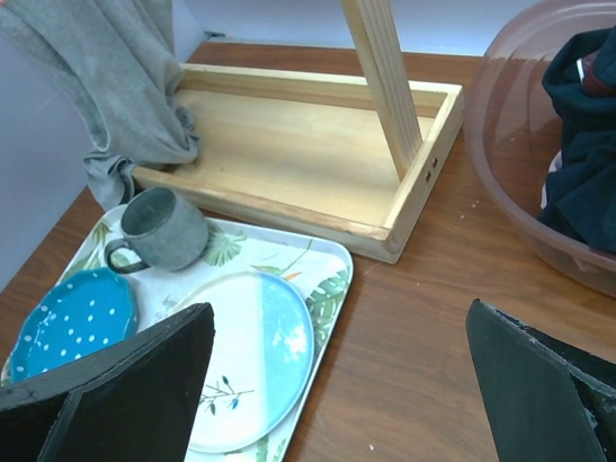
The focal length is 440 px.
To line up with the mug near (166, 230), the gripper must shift left.
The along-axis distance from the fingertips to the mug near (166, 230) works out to 11 inches.
